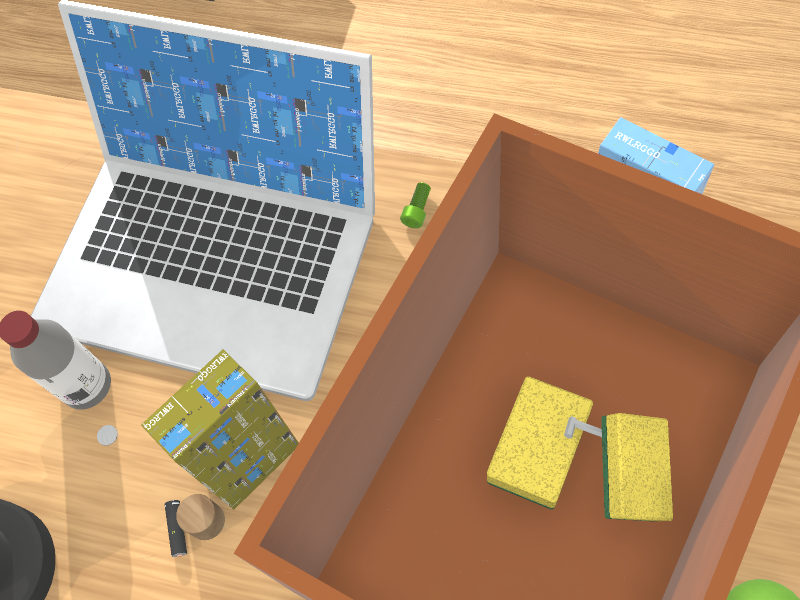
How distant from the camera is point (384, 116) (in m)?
1.874

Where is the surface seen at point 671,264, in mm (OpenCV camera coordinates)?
(235, -31, 798)

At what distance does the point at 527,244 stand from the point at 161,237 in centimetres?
38.6

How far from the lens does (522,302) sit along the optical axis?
36.34 inches

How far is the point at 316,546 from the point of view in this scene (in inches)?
30.54

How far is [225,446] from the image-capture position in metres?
0.754

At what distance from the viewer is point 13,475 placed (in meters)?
0.898

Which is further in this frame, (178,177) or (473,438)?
(178,177)

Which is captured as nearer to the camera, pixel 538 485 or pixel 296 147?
pixel 538 485

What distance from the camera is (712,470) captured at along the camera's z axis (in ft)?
2.752

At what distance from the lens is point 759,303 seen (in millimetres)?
780

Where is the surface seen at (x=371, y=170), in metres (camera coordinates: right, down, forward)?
(-0.028, -0.129, 0.922)

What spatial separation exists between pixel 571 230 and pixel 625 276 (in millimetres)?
72

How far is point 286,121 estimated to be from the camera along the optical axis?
0.907 metres

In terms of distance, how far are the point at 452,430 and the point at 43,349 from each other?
37.8cm

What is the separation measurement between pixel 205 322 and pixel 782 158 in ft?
4.166
